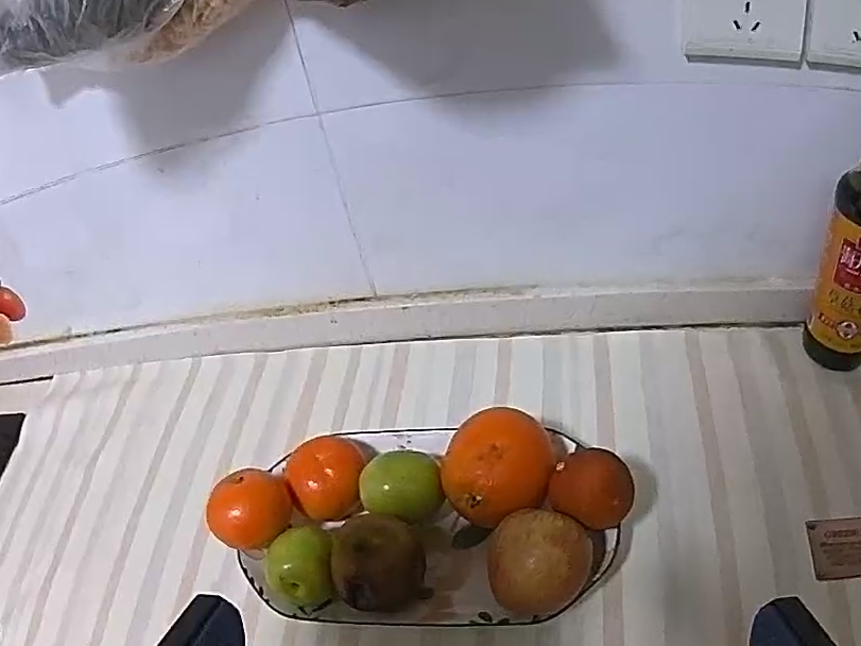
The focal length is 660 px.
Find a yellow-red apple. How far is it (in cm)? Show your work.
Pixel: (539, 559)
Edge pixels: (486, 563), (593, 563)
Span in the image = 593 - 486 = 107 px
Real span: about 6.4 cm
Depth = focal length * real span / span in the image = 660 * 6.4 / 107 = 39.5 cm
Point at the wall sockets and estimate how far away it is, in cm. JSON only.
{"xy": [803, 6], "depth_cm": 34.2}
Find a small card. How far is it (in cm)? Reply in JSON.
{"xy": [856, 545], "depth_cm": 42.1}
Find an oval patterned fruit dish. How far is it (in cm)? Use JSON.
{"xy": [462, 578], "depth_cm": 44.3}
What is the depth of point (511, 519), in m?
0.40
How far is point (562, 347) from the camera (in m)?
0.58
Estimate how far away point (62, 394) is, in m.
0.64
